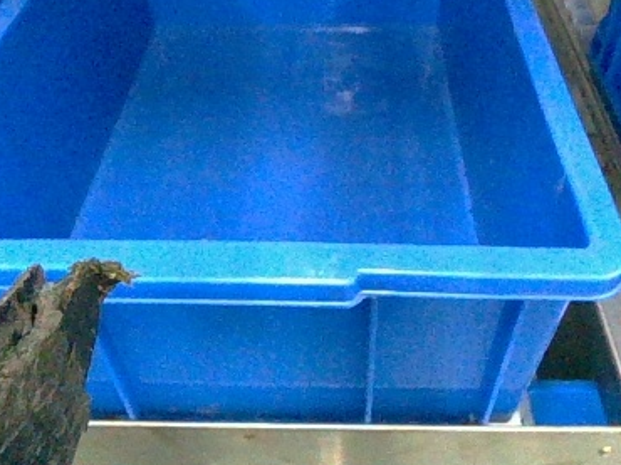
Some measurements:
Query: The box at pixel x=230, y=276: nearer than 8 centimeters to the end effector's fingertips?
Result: no
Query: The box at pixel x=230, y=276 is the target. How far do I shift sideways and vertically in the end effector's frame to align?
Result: left by 4.9 centimeters and down by 11.2 centimeters
